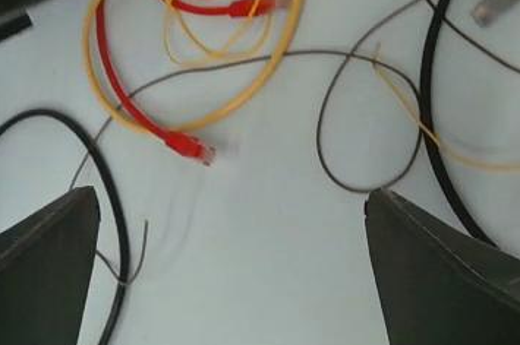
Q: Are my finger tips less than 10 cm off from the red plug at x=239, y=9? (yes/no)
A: no
